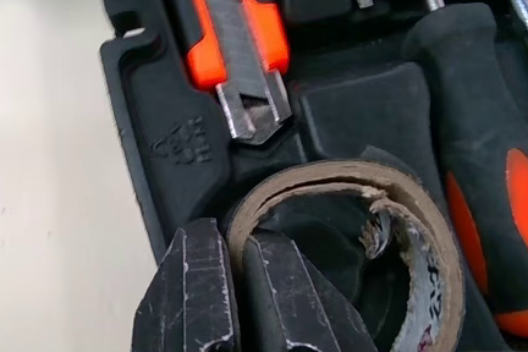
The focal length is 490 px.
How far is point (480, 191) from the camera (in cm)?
11.9
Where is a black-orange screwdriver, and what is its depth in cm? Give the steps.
Position in the image: (512, 219)
Edge pixels: (439, 150), (524, 120)
Apparent span = √((524 - 439)² + (150 - 120)²) = 90 px
Actual span ≈ 2.2 cm
Depth = focal length · actual span / apparent span = 490 · 2.2 / 90 = 12.0 cm
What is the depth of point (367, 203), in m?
0.117
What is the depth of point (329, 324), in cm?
6.8
